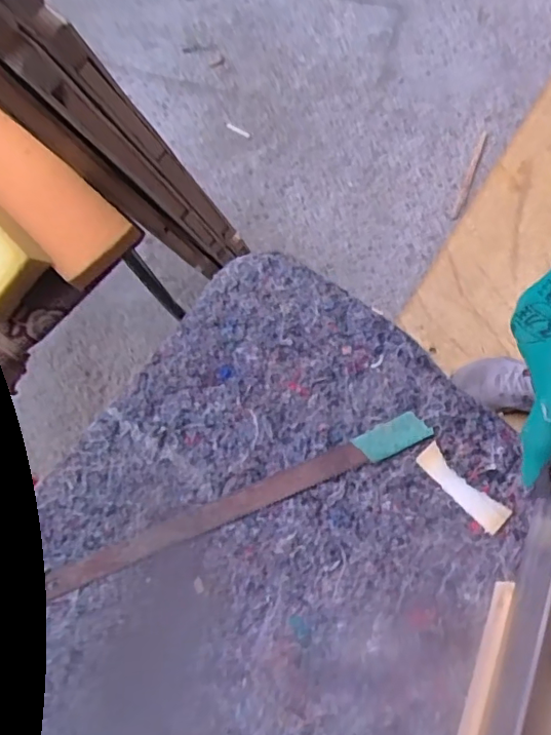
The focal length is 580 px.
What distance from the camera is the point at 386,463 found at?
1.459 ft

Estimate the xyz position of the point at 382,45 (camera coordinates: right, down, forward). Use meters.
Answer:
(0.260, -0.775, 1.407)

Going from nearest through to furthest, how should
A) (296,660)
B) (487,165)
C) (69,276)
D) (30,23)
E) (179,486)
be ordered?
(296,660)
(179,486)
(30,23)
(69,276)
(487,165)

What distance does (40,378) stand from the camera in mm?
1200

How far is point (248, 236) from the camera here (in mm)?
1290

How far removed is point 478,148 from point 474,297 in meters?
0.333

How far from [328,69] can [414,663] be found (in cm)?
137.4

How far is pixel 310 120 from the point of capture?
1.382m

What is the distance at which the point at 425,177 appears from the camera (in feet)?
4.173

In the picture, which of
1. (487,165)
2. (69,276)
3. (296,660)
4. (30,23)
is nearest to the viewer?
(296,660)

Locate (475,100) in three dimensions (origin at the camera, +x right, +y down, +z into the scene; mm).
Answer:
(454, -605, 1295)

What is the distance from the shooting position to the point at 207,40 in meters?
1.539

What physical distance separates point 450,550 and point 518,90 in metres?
1.216

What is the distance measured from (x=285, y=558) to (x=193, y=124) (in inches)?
49.67

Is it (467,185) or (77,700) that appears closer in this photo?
(77,700)

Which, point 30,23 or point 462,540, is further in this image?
point 30,23

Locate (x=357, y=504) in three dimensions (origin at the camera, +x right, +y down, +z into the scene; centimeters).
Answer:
(6.4, 10.6, 44.0)

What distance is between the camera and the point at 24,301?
0.749 metres

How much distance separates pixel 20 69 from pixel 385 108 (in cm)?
96.3

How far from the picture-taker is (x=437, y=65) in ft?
4.469

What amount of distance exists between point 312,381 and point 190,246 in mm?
655

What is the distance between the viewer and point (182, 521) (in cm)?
44.9

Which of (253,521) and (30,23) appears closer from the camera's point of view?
(253,521)
